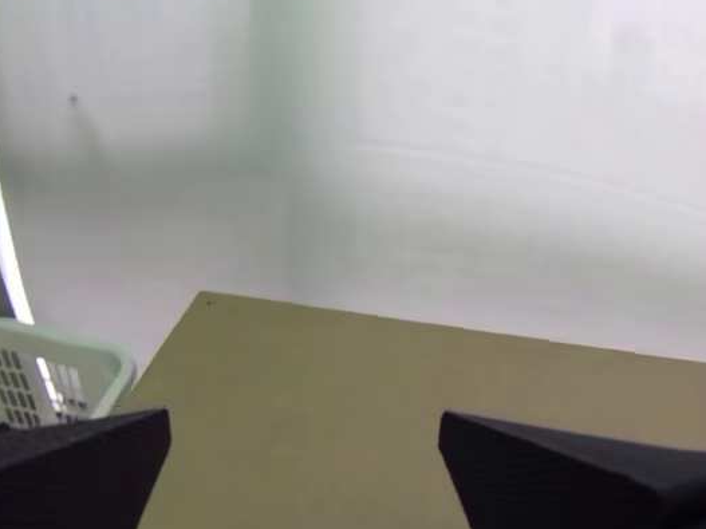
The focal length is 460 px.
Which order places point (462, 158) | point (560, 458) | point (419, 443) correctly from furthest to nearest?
1. point (462, 158)
2. point (419, 443)
3. point (560, 458)

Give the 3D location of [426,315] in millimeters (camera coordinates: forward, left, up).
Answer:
(639, -104, -70)

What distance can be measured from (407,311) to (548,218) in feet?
0.758

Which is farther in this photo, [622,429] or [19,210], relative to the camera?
[19,210]

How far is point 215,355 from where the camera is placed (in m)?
0.505

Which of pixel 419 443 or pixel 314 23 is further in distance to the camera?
pixel 314 23

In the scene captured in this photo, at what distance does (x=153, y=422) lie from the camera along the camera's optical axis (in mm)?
90

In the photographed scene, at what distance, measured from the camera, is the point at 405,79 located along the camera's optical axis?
19.71 inches

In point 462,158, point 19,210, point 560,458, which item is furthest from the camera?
point 19,210

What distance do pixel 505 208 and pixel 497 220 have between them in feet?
0.063

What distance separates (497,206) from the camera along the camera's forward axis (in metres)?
0.558

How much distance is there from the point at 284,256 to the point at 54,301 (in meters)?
0.452

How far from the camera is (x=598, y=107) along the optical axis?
0.484 meters

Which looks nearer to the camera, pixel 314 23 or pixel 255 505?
pixel 255 505

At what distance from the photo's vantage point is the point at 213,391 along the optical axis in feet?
1.494

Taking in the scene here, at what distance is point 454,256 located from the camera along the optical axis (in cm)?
59.5

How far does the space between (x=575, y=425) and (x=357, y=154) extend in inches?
15.83

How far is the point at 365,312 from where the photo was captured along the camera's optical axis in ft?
2.125

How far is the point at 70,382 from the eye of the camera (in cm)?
52.6

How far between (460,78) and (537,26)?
0.117 m

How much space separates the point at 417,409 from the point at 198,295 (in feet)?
1.096

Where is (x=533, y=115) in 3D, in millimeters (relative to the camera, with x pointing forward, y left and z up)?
(501, -217, 178)

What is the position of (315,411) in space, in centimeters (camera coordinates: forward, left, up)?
(44.6, 3.6, -14.8)
